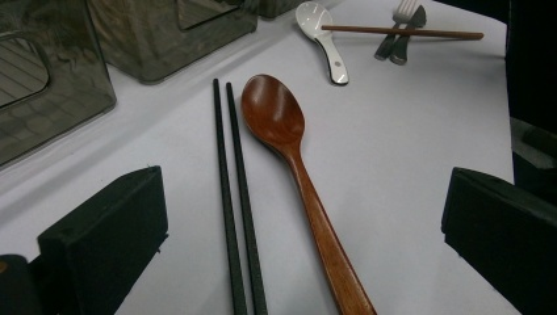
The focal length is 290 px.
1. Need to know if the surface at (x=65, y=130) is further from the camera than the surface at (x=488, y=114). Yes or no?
no
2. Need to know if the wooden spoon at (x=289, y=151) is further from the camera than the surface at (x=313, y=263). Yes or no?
yes
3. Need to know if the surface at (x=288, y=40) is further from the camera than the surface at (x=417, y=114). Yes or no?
yes
